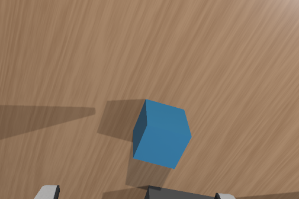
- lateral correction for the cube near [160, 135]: Right
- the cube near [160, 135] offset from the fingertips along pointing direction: 4.5 centimetres
